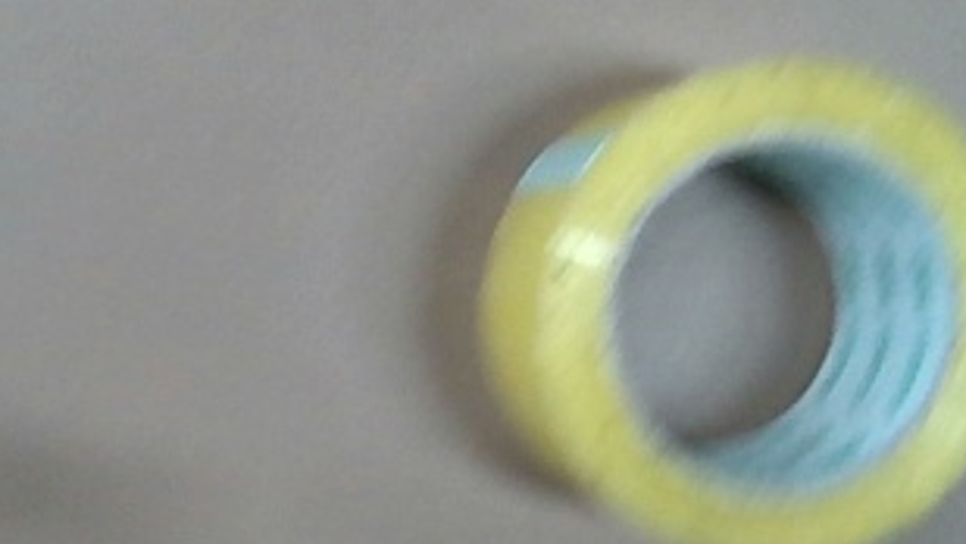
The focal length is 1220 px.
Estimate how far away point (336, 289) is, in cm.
29.7
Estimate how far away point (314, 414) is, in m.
0.30
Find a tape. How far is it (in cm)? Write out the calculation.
Pixel: (895, 189)
Endpoints: (635, 518), (886, 79)
Apparent span = √((886 - 635)² + (518 - 79)²) = 506 px
Actual span ≈ 11.0 cm
Depth = focal length · actual span / apparent span = 1220 · 11.0 / 506 = 26.5 cm
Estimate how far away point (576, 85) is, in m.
0.30
